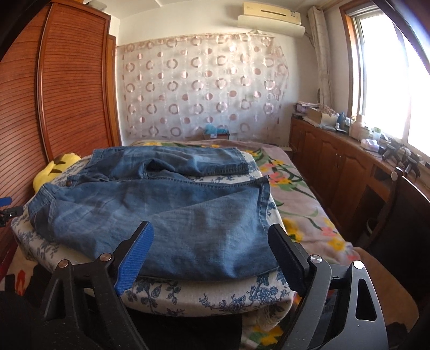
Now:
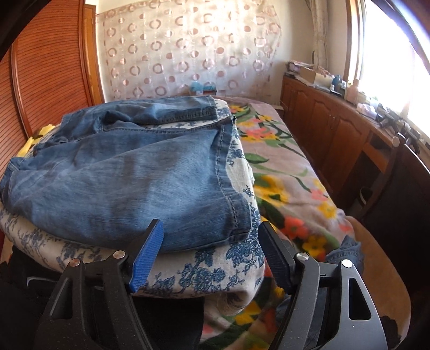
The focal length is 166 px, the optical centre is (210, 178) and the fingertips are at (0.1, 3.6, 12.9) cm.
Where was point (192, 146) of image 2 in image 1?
[247, 204]
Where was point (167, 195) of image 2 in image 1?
[237, 240]
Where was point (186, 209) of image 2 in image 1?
[248, 249]
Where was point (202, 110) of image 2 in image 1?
[237, 166]
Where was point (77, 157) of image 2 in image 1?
[127, 199]
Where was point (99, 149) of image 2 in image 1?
[151, 195]
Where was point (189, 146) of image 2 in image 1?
[245, 204]
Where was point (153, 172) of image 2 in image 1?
[223, 223]
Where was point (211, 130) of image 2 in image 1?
[254, 189]
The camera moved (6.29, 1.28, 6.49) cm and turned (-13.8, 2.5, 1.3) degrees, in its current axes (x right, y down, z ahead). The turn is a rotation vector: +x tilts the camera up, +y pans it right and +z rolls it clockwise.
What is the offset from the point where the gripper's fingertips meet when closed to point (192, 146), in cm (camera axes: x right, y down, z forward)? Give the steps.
Same point in image 1: (247, 204)
Lens distortion: small
Without the rotation = (247, 204) rotated by (13.8, -2.5, -1.3) degrees = (239, 163)
Shift in x = 239 - 192 = 47 px
Pixels from centre = 239 - 210 = 29 px
Depth = (focal length * move right - pixels from centre * move ahead) / shift = (166 * 6.29 - 29 * 6.49) / 47 = (1044.14 - 188.21) / 47 = 855.93 / 47 = 18.2 cm
Right of the camera = (x - centre x) * depth / focal length = (192 - 210) * 18.2 / 166 = -2.0 cm
Down from the camera = (y - centre y) * depth / focal length = (146 - 178) * 18.2 / 166 = -3.5 cm
From the fingertips = (right, down, depth) - fingertips = (-2.0, -3.5, 18.2) - (0.1, 3.6, 12.9) = (-2.1, -7.1, 5.3) cm
Between the fingers? no
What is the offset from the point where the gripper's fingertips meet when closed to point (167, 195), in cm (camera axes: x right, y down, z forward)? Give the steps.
Same point in image 1: (237, 240)
Lens distortion: small
Without the rotation = (237, 240) rotated by (13.8, -2.5, -1.3) degrees = (229, 197)
Shift in x = 229 - 167 = 62 px
Pixels from centre = 229 - 210 = 19 px
Depth = (focal length * move right - pixels from centre * move ahead) / shift = (166 * 6.29 - 19 * 6.49) / 62 = (1044.14 - 123.31) / 62 = 920.83 / 62 = 14.9 cm
Right of the camera = (x - centre x) * depth / focal length = (167 - 210) * 14.9 / 166 = -3.9 cm
Down from the camera = (y - centre y) * depth / focal length = (195 - 178) * 14.9 / 166 = 1.5 cm
From the fingertips = (right, down, depth) - fingertips = (-3.9, 1.5, 14.9) - (0.1, 3.6, 12.9) = (-4.0, -2.1, 2.0) cm
Between the fingers? no
